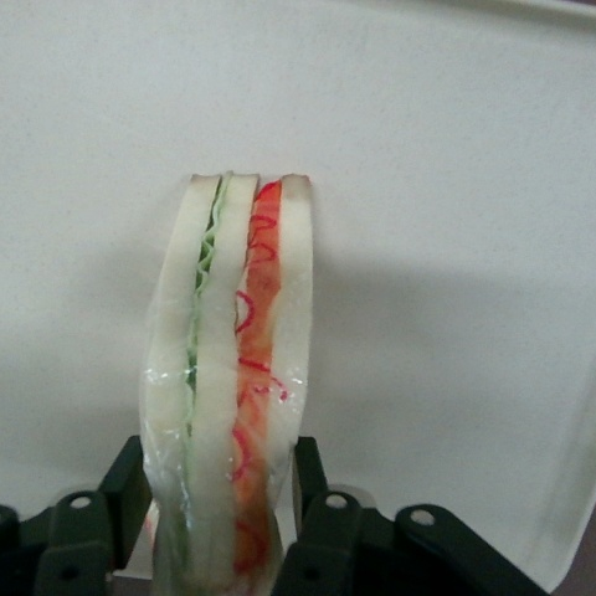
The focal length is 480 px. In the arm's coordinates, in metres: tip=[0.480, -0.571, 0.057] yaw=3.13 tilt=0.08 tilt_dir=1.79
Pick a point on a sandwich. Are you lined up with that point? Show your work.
Sandwich: pixel (232, 373)
Going straight down, the gripper lands at: (224, 458)
Error right in the picture ≈ 0.005 m
Error up in the picture ≈ 0.038 m
Picture right, in the arm's axes = (cos(yaw), sin(yaw)) = (cos(3.13), sin(3.13)) = (-1.000, 0.012)
Picture up, in the arm's axes = (-sin(yaw), cos(yaw)) = (-0.012, -1.000)
Move = error right × picture right + error up × picture up = 0.005 × (-1.000, 0.012) + 0.038 × (-0.012, -1.000) = (-0.005, -0.038) m
New position = tip + move = (0.480, -0.571) + (-0.005, -0.038) = (0.475, -0.609) m
Length of the move = √((-0.005)² + (-0.038)²) = 0.038 m
Lined up (within 0.02 m)? 0.038 ≥ 0.02, so no
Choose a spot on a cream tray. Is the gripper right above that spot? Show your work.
Cream tray: pixel (9, 186)
Going straight down, the gripper lands at: (224, 458)
Error right in the picture ≈ -0.083 m
Error up in the picture ≈ 0.091 m
Picture right, in the arm's axes = (cos(yaw), sin(yaw)) = (cos(3.13), sin(3.13)) = (-1.000, 0.012)
Picture up, in the arm's axes = (-sin(yaw), cos(yaw)) = (-0.012, -1.000)
Move = error right × picture right + error up × picture up = -0.083 × (-1.000, 0.012) + 0.091 × (-0.012, -1.000) = (0.082, -0.092) m
New position = tip + move = (0.480, -0.571) + (0.082, -0.092) = (0.562, -0.663) m
Length of the move = √(0.082² + (-0.092)²) = 0.123 m
Lined up (within 0.02 m)? 0.123 ≥ 0.02, so no
